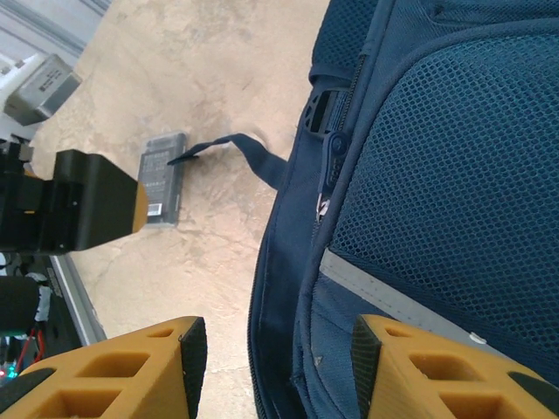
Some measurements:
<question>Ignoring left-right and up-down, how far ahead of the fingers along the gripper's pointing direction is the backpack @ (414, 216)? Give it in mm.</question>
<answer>39 mm.</answer>
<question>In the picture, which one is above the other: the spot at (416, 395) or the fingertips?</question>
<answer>The fingertips.</answer>
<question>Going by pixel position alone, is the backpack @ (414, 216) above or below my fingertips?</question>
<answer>Above.</answer>
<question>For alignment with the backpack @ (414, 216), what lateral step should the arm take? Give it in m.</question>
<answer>Right 0.046 m.</answer>
